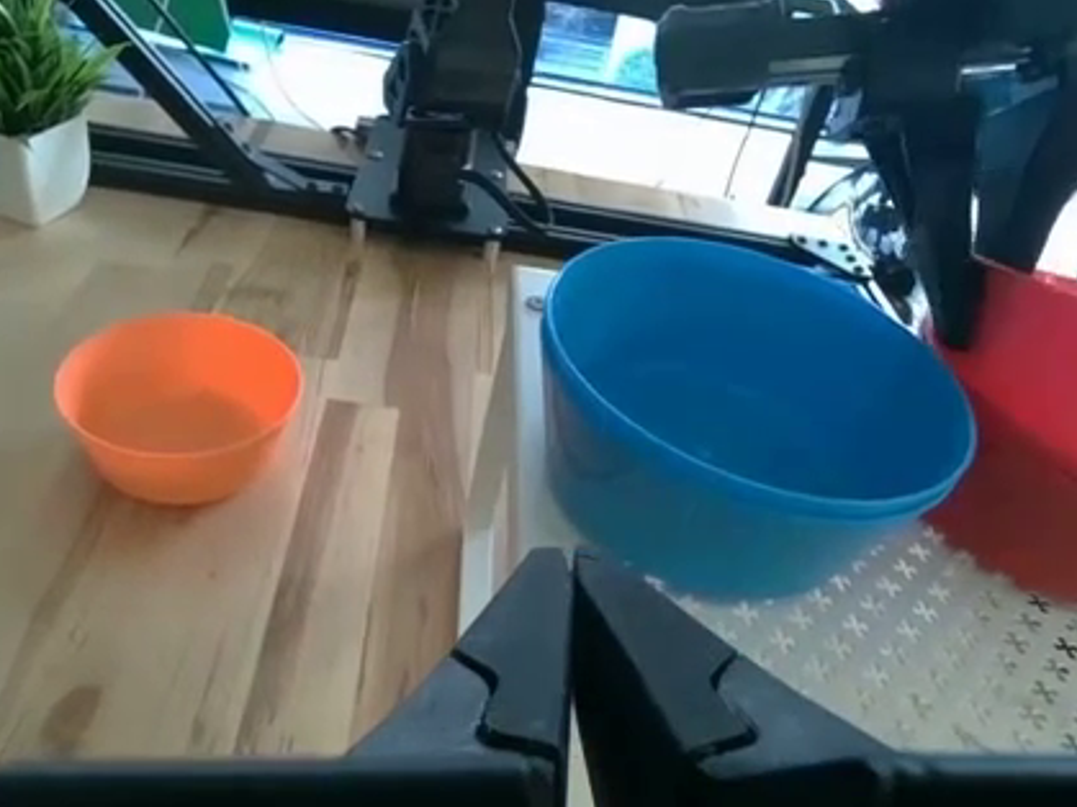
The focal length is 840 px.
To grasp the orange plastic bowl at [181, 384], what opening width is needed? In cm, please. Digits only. 11.1
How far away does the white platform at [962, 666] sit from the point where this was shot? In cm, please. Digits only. 22.0
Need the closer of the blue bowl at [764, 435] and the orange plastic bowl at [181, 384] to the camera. blue bowl
